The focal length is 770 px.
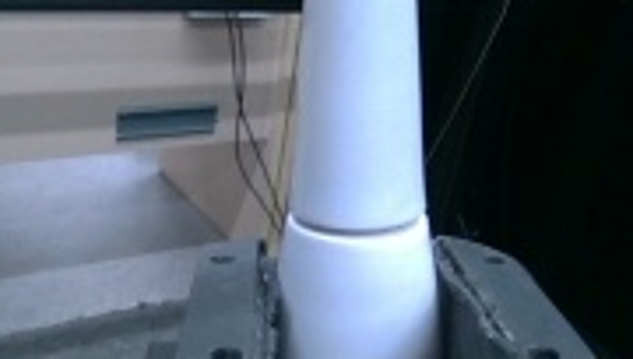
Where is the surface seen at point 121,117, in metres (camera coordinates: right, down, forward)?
(-0.364, -0.113, 1.418)

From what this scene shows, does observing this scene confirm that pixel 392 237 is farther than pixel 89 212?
No

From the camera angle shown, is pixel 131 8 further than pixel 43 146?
No

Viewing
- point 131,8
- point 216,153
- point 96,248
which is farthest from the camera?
point 216,153

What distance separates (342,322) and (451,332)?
1.4 cm

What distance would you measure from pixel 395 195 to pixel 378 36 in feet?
0.061

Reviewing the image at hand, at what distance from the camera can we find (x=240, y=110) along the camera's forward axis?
5.105ft

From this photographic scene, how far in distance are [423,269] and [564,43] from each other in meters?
1.317

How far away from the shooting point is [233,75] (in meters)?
1.514

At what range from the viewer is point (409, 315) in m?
0.092

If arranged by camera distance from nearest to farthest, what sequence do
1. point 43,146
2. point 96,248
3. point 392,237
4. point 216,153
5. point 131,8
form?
point 392,237
point 131,8
point 43,146
point 96,248
point 216,153

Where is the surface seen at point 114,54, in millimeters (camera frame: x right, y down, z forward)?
(-359, -219, 1360)

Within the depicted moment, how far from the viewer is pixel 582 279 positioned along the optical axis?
1296mm

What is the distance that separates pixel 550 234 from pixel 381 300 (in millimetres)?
1362

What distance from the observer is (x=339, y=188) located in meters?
0.092

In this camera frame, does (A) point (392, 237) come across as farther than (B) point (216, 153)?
No

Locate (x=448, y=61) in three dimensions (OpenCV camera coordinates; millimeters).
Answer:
(235, -210, 1429)

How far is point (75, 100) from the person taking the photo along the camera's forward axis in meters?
1.353

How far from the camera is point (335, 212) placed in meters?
0.092

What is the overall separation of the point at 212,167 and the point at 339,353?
177.2 centimetres

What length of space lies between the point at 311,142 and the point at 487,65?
1.330 m

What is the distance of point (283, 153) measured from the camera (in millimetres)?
1628

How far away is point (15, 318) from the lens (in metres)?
1.414
